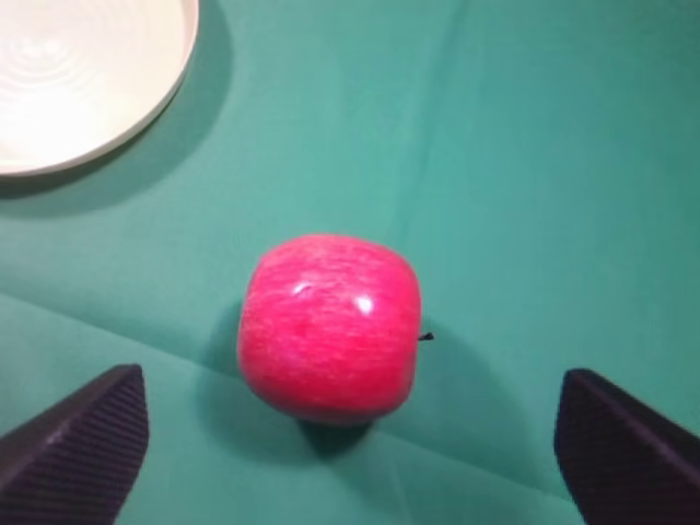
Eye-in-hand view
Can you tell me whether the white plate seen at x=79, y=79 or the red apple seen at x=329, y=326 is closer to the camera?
The red apple.
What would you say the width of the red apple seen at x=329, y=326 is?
Looks like 6.5 cm.
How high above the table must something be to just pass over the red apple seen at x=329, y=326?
Its top is 7.8 cm up.
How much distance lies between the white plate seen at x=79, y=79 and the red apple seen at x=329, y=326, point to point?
21.3 cm
